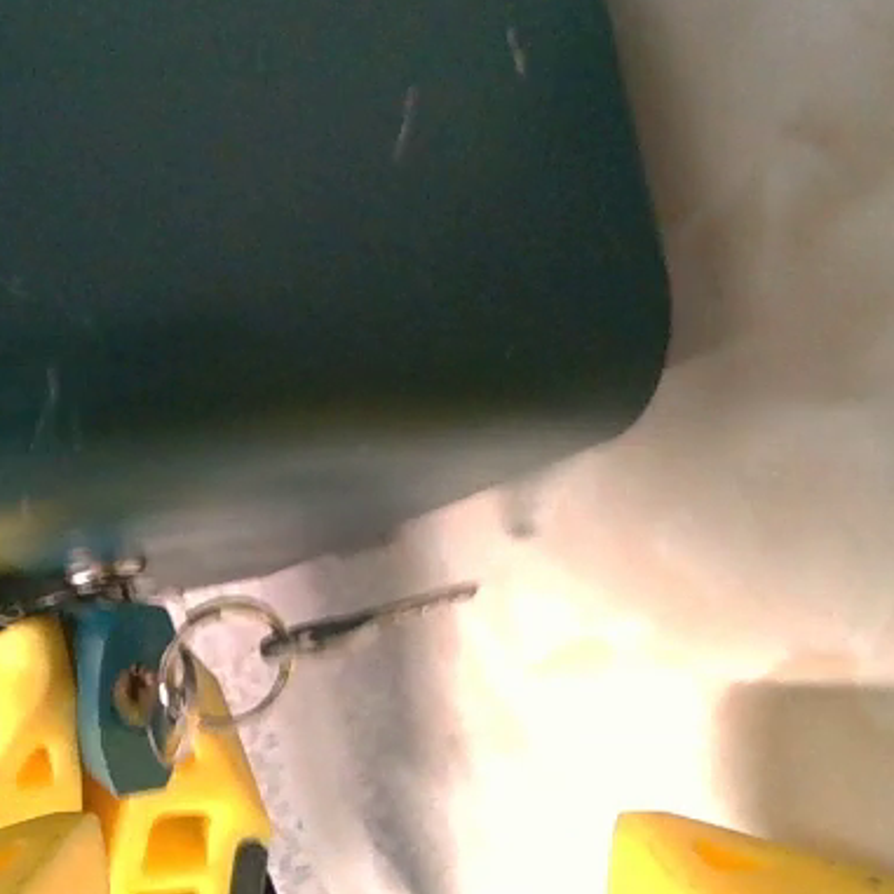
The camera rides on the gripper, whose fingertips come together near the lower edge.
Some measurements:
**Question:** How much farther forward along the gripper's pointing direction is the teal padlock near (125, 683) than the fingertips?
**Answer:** 1.3 inches

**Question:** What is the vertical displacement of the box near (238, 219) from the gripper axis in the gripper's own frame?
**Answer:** up: 2.5 inches

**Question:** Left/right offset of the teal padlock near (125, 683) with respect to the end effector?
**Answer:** left: 1.2 inches

